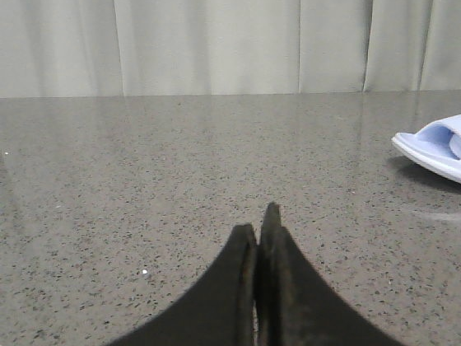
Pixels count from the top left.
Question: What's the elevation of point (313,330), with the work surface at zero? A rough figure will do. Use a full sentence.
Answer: Point (313,330) is 111 mm above the work surface.

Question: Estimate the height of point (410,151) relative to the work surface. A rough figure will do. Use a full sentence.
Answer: Relative to the work surface, the height of point (410,151) is 29 mm.

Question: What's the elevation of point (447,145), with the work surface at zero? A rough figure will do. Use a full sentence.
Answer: Relative to the work surface, the height of point (447,145) is 20 mm.

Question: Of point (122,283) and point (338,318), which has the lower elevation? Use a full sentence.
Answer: The one that's lower is point (122,283).

